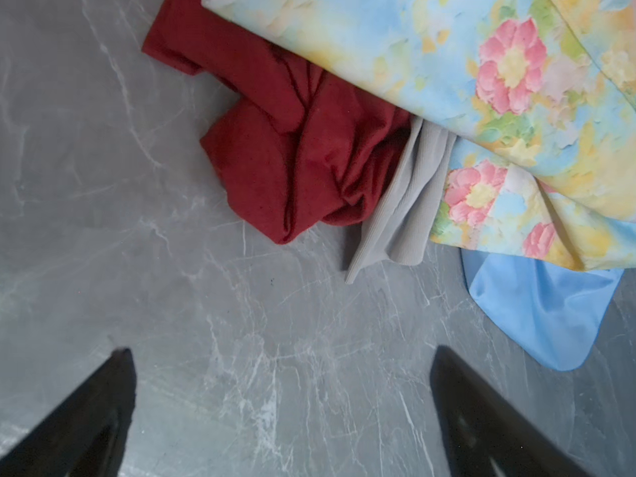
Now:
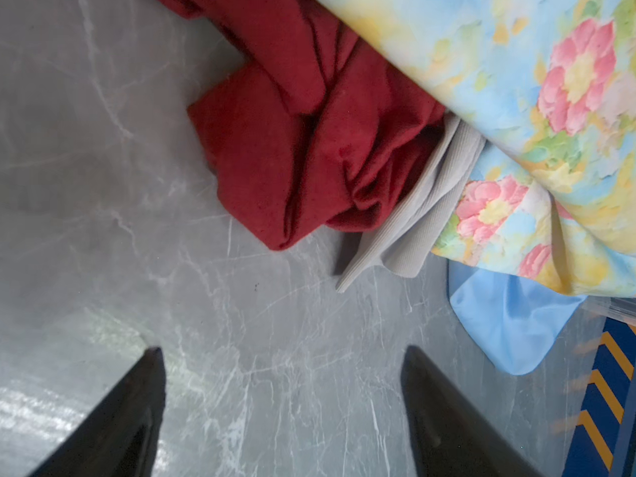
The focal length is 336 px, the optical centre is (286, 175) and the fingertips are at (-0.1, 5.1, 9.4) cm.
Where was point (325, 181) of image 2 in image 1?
[314, 182]
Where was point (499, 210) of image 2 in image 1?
[485, 193]
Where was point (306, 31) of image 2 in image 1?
[280, 70]
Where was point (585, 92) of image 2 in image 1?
[522, 77]
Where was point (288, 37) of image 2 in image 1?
[266, 75]
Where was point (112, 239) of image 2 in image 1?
[152, 245]
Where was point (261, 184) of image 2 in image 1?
[260, 188]
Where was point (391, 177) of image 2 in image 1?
[373, 174]
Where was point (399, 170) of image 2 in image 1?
[380, 167]
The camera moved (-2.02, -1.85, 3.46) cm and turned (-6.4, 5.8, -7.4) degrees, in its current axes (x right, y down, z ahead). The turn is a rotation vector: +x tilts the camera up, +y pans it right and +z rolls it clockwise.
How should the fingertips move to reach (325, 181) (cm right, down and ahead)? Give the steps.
In image 1: (314, 182)
Lens distortion: small
Without the rotation = (314, 182) rotated by (6.4, -5.8, 7.4) degrees = (281, 146)
Disparity in x = 281 - 325 = -44 px
Pixels from centre = 281 - 286 = -5 px
Depth = (focal length * move right - pixels from centre * move ahead) / disparity = (336 * (-2.02) - (-5) * 3.46) / (-44) = (-678.72 - (-17.3)) / (-44) = -661.42 / (-44) = 15.0 cm
Right of the camera = (x - centre x) * depth / focal length = (325 - 286) * 15.0 / 336 = 1.7 cm
Down from the camera = (y - centre y) * depth / focal length = (181 - 175) * 15.0 / 336 = 0.3 cm
Offset = (right, down, depth) - fingertips = (1.7, 0.3, 15.0) - (-0.1, 5.1, 9.4) = (1.8, -4.8, 5.6) cm
Is that point where the fingertips would close? no
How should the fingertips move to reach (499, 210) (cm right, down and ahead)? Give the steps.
In image 1: (485, 193)
Lens distortion: small
Without the rotation = (485, 193) rotated by (6.4, -5.8, 7.4) degrees = (440, 178)
Disparity in x = 440 - 499 = -59 px
Pixels from centre = 440 - 286 = 154 px
Depth = (focal length * move right - pixels from centre * move ahead) / disparity = (336 * (-2.02) - 154 * 3.46) / (-59) = (-678.72 - 532.84) / (-59) = -1211.56 / (-59) = 20.5 cm
Right of the camera = (x - centre x) * depth / focal length = (499 - 286) * 20.5 / 336 = 13.0 cm
Down from the camera = (y - centre y) * depth / focal length = (210 - 175) * 20.5 / 336 = 2.1 cm
Offset = (right, down, depth) - fingertips = (13.0, 2.1, 20.5) - (-0.1, 5.1, 9.4) = (13.1, -3.0, 11.1) cm
Is that point where the fingertips would close? no
